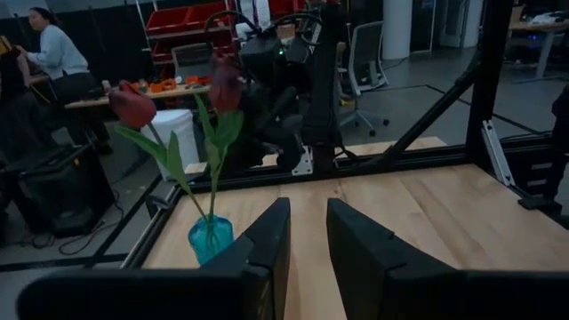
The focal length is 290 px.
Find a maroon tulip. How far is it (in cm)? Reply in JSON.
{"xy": [133, 106], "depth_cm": 27.5}
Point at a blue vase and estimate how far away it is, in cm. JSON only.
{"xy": [210, 238], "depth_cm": 43.3}
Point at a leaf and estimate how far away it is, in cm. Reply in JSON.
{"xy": [151, 147], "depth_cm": 32.1}
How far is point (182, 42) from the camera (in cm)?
338.2
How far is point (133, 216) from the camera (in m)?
2.16
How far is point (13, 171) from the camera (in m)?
1.86
